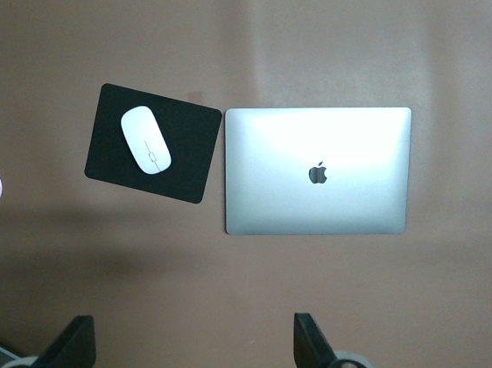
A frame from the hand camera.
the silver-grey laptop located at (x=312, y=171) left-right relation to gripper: right
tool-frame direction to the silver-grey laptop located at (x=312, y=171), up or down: up
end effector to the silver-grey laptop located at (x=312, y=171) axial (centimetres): 40.4
